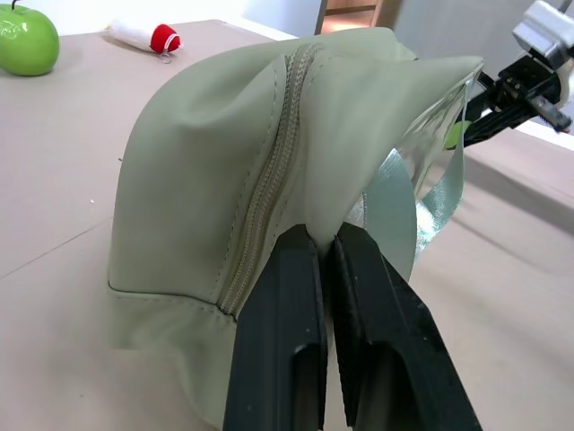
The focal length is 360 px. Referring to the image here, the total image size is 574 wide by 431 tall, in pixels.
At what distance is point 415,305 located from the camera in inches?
2.61

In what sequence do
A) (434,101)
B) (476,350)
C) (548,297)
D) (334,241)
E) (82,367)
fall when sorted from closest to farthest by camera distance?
1. (334,241)
2. (434,101)
3. (82,367)
4. (476,350)
5. (548,297)

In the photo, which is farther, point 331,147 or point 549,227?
point 549,227

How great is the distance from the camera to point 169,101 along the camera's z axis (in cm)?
11.5

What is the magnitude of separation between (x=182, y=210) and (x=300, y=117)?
0.049 meters

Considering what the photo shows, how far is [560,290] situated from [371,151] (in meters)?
0.301

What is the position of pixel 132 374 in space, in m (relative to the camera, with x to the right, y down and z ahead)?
(-0.078, 0.080, 0.176)

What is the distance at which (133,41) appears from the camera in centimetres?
51.8

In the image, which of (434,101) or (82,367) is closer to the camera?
(434,101)

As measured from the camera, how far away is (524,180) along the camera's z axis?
1.465 ft

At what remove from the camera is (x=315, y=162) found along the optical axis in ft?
0.299

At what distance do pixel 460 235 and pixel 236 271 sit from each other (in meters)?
0.272

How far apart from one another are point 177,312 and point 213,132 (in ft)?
0.227

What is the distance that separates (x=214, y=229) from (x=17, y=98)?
1.220 ft

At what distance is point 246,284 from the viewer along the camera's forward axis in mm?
120

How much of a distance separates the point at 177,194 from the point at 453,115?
119 millimetres

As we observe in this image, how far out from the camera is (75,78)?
42.1 cm

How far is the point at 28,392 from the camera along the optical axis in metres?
0.162

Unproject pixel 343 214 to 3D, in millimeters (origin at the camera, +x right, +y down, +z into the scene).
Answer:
(13, 0, 85)

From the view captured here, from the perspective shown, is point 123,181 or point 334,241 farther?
point 123,181

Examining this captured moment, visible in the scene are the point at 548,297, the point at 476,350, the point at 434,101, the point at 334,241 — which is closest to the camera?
the point at 334,241

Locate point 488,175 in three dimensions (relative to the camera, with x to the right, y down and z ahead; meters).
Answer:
(0.248, -0.049, 0.439)

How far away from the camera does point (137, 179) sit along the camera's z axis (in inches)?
4.57
